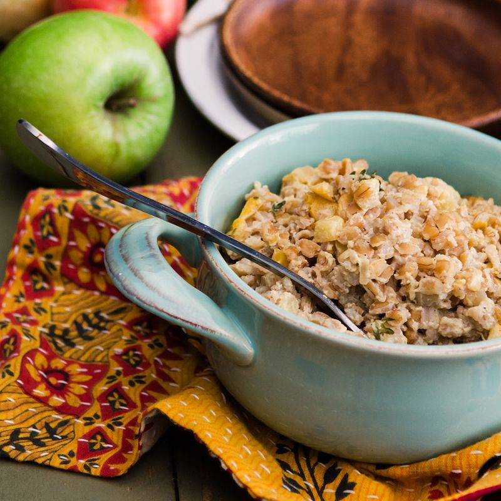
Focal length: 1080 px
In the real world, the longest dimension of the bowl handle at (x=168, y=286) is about 0.07 m.
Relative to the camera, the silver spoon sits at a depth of 0.42 m.
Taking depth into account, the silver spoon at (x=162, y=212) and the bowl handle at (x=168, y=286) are 0.03 m apart.
